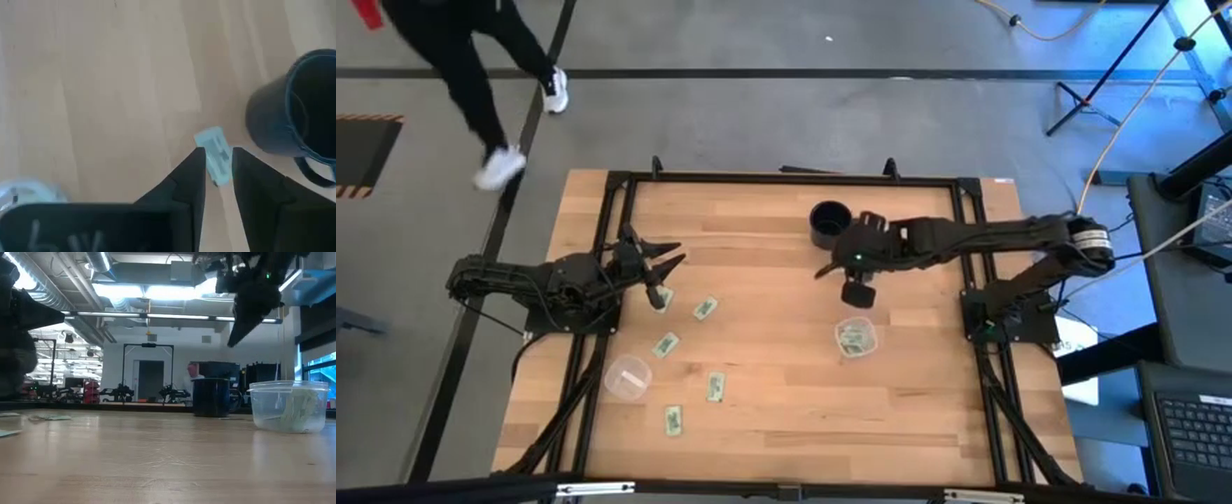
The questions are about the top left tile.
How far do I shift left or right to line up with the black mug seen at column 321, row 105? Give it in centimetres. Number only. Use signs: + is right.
13.1
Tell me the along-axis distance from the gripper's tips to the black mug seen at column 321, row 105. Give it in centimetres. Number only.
15.2
